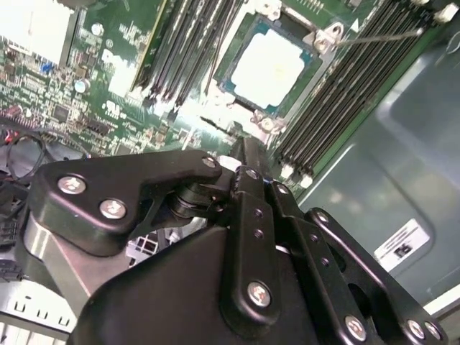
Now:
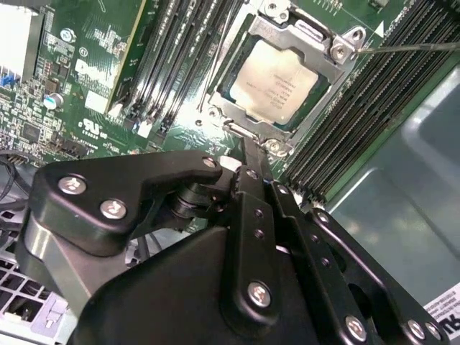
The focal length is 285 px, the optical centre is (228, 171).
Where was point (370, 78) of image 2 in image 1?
[348, 66]
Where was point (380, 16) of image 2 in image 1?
[355, 15]
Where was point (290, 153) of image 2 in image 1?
[282, 131]
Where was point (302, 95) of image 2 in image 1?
[291, 81]
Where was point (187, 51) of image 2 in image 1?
[196, 43]
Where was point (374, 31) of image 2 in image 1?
[350, 27]
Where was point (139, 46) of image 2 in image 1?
[158, 38]
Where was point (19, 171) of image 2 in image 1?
[47, 149]
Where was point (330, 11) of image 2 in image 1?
[313, 10]
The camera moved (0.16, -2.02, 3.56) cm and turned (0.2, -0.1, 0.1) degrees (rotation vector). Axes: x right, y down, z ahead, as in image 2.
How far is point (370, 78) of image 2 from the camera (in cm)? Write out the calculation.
In image 1: (348, 66)
Lens distortion: small
With the camera's turn undone = (348, 66) rotated by (-0.2, 0.1, -0.1) degrees = (348, 67)
Parallax in x = 348 - 370 = -22 px
Pixels from centre = 348 - 228 = 120 px
Depth = (focal length * move right - pixels from centre * move ahead) / parallax = (285 * 0.16 - 120 * 3.56) / (-22) = (45.6 - 427.2) / (-22) = -381.6 / (-22) = 17.3 cm
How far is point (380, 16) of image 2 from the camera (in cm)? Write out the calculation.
In image 1: (355, 15)
Lens distortion: small
With the camera's turn undone = (355, 15) rotated by (-0.2, 0.1, -0.1) degrees = (355, 16)
Parallax in x = 355 - 380 = -25 px
Pixels from centre = 355 - 228 = 127 px
Depth = (focal length * move right - pixels from centre * move ahead) / parallax = (285 * 0.16 - 127 * 3.56) / (-25) = (45.6 - 452.12) / (-25) = -406.52 / (-25) = 16.3 cm
